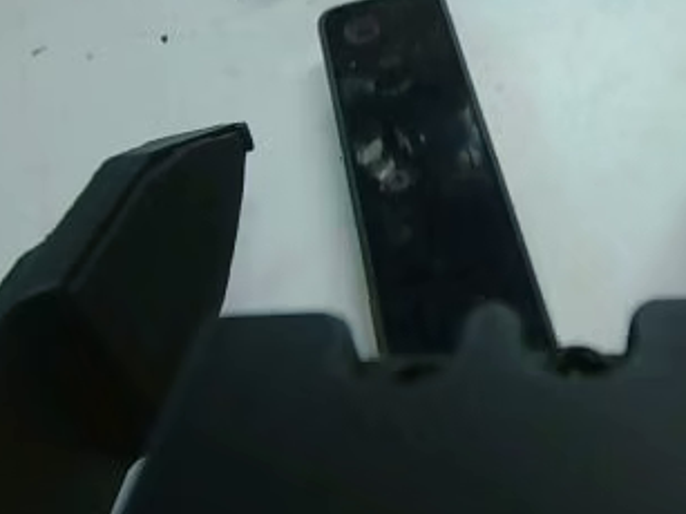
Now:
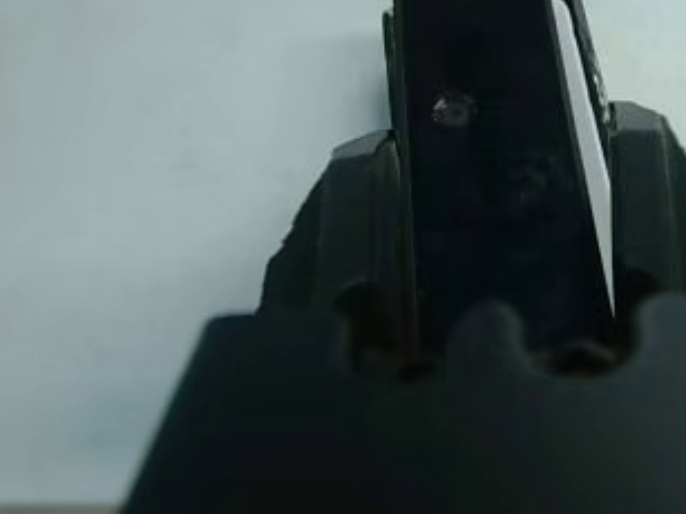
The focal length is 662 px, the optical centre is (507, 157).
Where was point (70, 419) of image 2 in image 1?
out of view
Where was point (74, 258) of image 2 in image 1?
out of view
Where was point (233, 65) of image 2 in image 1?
out of view
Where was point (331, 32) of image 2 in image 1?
out of view
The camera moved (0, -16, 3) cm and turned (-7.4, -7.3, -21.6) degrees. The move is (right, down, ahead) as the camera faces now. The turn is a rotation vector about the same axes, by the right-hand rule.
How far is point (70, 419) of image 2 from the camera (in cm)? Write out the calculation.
In image 1: out of view, so can't triangulate
Estimated depth ≈ 14.8 cm
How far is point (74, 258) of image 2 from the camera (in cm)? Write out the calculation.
In image 1: out of view, so can't triangulate
Estimated depth ≈ 16.2 cm
